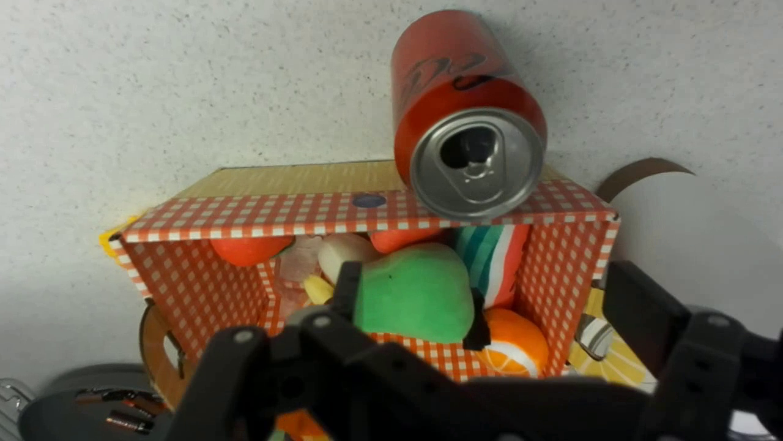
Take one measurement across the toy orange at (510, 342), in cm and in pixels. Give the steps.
Physical size ≈ 4.2 cm
Opposite edges: (489, 338), (548, 351)
Size in pixels = √((548 − 489)² + (351 − 338)²) = 60 px
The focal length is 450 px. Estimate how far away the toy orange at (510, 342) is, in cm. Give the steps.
Depth = focal length × physical size ÷ size in pixels = 450 × 4.2 ÷ 60 = 31.5 cm
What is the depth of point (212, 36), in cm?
26.0
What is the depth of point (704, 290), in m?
0.232
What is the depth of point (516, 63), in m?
0.272
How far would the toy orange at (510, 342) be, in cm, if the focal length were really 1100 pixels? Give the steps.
Depth = focal length × physical size ÷ size in pixels = 1100 × 4.2 ÷ 60 = 77.0 cm
